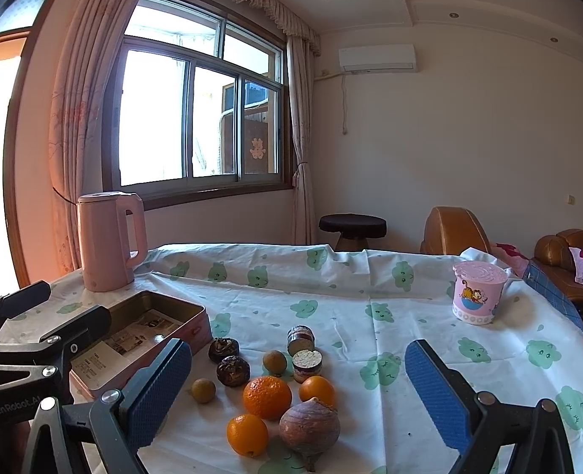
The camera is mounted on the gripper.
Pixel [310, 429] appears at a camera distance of 6.0 inches.
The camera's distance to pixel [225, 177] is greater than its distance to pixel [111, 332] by 61.8 inches.
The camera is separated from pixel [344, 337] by 13.1 inches.
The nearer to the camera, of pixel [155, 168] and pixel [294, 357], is pixel [294, 357].
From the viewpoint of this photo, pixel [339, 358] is 11.4 inches away.
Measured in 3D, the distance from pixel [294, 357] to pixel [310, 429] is 4.3 inches.
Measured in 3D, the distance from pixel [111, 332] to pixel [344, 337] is 14.1 inches.
